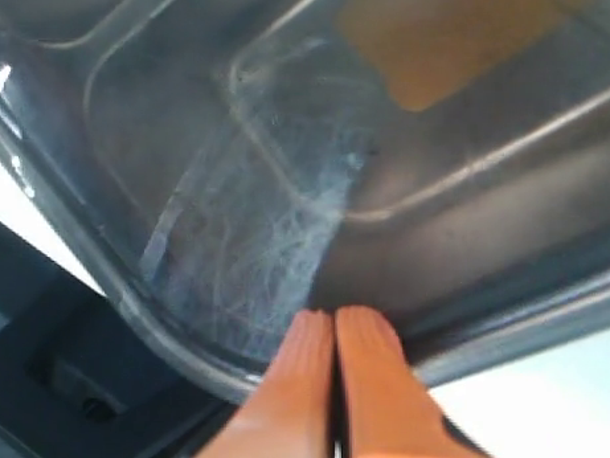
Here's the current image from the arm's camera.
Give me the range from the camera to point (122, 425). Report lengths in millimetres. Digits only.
331

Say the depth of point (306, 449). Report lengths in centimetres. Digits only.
7.5

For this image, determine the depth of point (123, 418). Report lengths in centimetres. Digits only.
33.4

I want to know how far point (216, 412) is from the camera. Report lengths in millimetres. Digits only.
378

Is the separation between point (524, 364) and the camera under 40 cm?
Yes.

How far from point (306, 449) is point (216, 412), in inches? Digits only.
12.5

